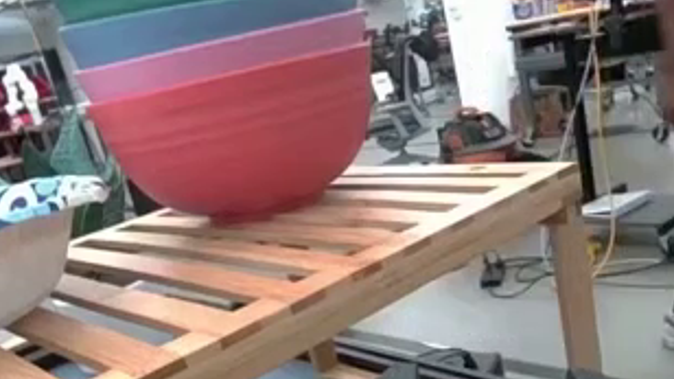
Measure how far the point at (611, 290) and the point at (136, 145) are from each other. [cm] 223.8
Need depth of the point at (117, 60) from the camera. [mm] 315
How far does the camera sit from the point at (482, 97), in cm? 349.7
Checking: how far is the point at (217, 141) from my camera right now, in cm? 32.2
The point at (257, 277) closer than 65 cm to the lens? yes
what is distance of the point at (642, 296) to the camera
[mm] 2179
